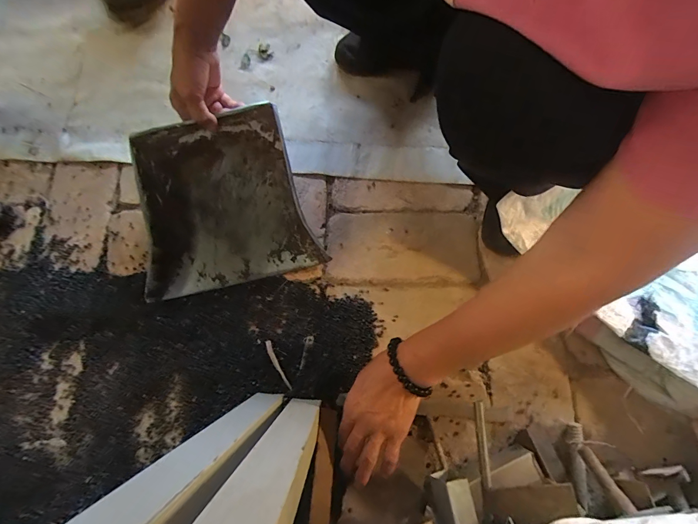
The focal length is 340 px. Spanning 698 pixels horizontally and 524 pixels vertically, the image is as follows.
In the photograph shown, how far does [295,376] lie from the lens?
472 mm

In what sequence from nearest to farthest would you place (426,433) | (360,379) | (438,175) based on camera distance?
(360,379), (426,433), (438,175)

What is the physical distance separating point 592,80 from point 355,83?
0.500m

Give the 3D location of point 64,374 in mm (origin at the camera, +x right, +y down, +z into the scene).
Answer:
(-401, 159, 486)

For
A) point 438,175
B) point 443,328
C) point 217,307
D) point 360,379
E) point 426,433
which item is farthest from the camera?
point 438,175

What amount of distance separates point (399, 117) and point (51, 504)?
28.86 inches

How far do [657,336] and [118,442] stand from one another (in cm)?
72.2

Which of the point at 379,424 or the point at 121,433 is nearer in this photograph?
the point at 379,424

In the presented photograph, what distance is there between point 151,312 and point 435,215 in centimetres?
45.3

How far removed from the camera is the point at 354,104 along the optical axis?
1.938ft

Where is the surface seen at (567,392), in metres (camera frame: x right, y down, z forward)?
(0.302, 0.180, 0.475)

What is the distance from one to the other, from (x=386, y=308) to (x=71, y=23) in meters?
0.804

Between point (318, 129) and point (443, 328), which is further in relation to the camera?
point (318, 129)

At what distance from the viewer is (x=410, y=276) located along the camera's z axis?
0.522 metres

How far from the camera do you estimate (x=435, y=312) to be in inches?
20.05

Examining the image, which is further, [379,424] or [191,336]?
[191,336]

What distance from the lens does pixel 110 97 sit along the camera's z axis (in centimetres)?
58.6

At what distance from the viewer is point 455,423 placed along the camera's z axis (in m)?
0.467

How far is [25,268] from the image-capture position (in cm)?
52.4

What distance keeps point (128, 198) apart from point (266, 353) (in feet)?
1.112

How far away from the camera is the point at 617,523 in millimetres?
332

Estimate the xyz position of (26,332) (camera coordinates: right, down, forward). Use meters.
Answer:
(-0.456, 0.100, 0.488)

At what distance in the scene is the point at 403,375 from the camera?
377mm
